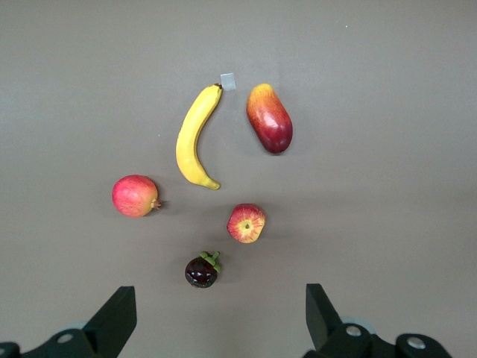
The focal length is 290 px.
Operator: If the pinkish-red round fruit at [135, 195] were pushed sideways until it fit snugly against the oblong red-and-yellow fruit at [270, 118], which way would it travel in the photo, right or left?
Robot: right
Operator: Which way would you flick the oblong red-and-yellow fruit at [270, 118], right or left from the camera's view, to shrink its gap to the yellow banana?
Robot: left
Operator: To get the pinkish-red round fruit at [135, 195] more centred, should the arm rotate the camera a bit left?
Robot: yes
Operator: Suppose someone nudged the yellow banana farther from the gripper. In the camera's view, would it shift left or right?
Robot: left
